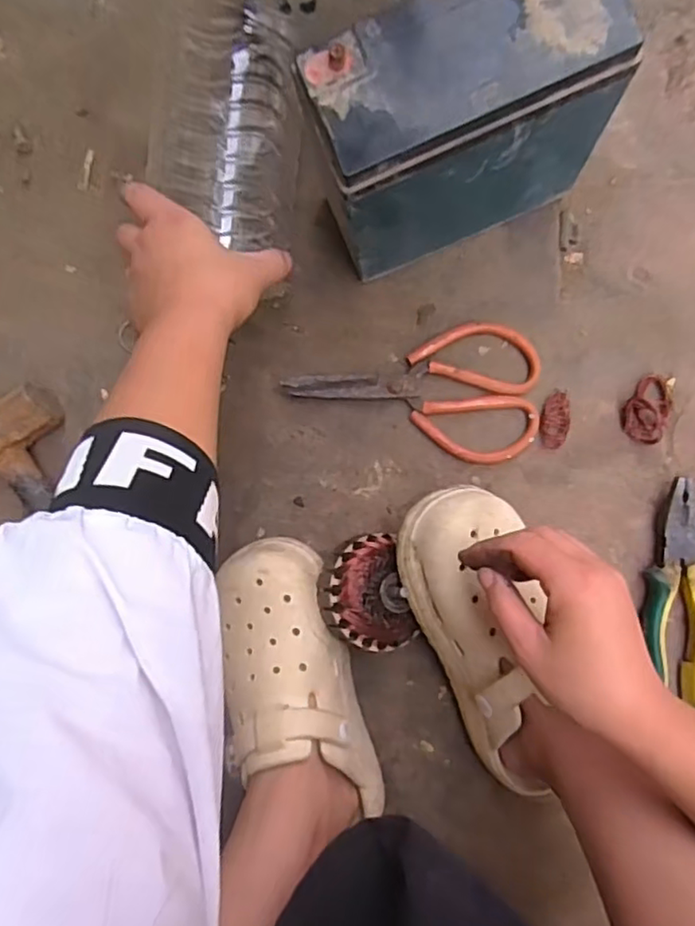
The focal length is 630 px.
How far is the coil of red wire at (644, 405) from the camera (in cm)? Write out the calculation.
Opposite edges: (648, 374), (648, 445)
True size across the line of sight ≈ 5.7 cm
Size in pixels = 445 − 374 = 71 px
Depth = focal length × true size / size in pixels = 630 × 5.7 / 71 = 50.6 cm
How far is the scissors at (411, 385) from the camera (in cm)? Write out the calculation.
Opposite edges: (293, 380), (509, 460)
True size across the line of sight ≈ 18.4 cm
Size in pixels = √((509 − 293)² + (460 − 380)²) = 230 px
Depth = focal length × true size / size in pixels = 630 × 18.4 / 230 = 50.4 cm
